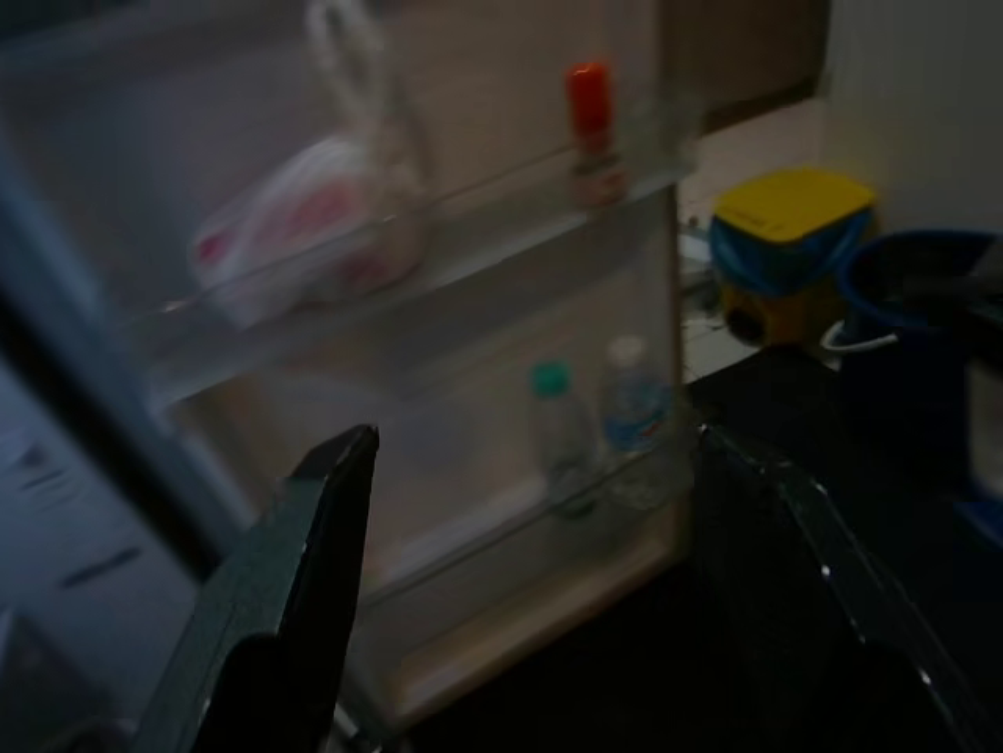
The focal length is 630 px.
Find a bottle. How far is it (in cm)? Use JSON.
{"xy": [561, 424], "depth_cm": 44.7}
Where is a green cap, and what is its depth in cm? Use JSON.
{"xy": [552, 377], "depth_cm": 41.7}
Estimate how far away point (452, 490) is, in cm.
46.2
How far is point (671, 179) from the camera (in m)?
0.39
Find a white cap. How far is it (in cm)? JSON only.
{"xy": [629, 352], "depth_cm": 44.8}
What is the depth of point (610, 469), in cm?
48.2
